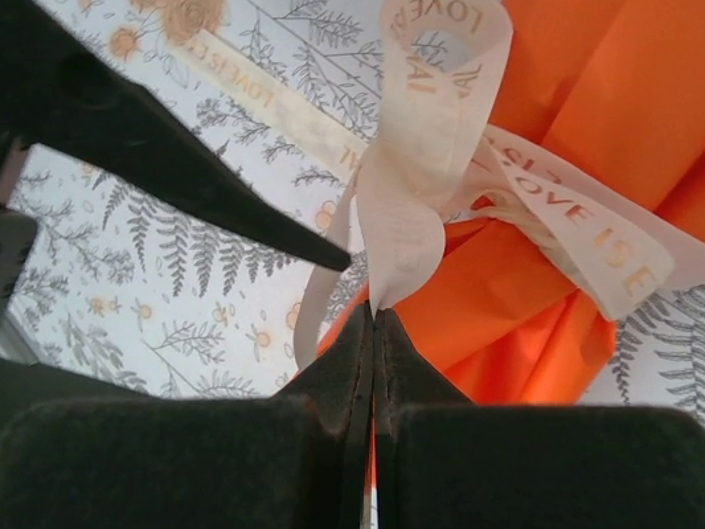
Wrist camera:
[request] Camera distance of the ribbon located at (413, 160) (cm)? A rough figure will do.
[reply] 16 centimeters
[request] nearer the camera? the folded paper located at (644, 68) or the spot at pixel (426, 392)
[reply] The spot at pixel (426, 392)
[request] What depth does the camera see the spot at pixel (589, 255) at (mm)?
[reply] 152 millimeters
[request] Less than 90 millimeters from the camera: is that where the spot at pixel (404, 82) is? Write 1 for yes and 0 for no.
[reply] 0
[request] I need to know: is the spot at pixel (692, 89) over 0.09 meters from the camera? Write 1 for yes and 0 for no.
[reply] 1
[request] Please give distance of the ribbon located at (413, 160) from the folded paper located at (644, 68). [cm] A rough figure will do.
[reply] 7 centimeters
